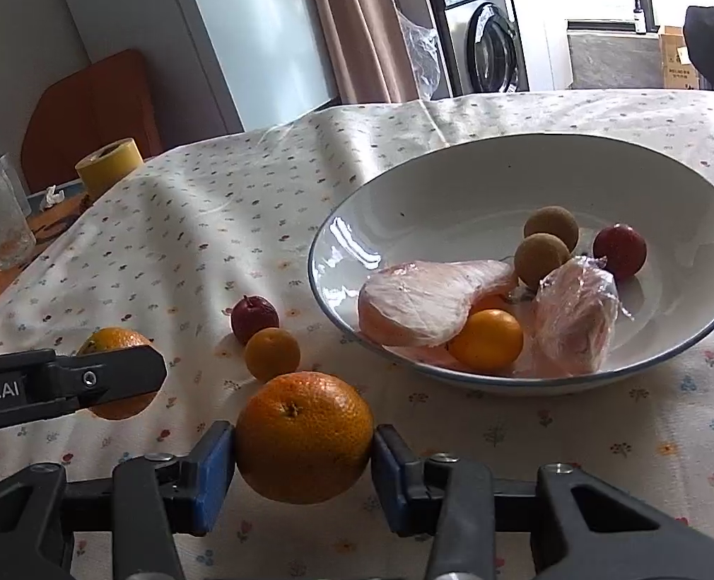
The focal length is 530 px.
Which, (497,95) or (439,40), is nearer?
(497,95)

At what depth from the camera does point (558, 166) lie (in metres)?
0.290

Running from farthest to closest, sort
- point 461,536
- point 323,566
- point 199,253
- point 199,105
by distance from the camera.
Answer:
point 199,105 → point 199,253 → point 323,566 → point 461,536

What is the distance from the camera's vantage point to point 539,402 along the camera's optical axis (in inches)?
7.55

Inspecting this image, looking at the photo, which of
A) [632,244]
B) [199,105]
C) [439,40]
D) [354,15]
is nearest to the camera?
[632,244]

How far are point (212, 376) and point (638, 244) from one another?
21.1 cm

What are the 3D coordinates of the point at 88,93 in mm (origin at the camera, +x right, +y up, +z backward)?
(-645, 489, -1105)

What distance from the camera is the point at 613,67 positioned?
90.75 inches

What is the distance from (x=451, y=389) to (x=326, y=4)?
3.898 feet

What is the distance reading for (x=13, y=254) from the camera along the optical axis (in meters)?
0.481

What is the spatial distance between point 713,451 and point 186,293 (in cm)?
29.7

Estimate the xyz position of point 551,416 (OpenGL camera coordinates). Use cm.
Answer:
(7.4, -4.7, -18.5)

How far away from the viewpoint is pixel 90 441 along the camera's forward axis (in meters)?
0.231

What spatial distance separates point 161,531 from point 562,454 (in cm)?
14.8

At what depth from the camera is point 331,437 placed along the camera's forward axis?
11.7 cm

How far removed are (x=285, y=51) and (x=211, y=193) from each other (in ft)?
2.633

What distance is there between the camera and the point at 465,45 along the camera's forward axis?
164.3cm

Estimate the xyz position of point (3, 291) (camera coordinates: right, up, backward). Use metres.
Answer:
(-0.350, 0.002, -0.439)

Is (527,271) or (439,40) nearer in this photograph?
(527,271)

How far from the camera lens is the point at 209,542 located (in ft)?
0.568

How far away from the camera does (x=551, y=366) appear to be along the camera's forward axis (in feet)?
0.539

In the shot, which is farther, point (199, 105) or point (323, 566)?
point (199, 105)

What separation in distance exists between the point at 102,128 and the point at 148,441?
3.580 ft
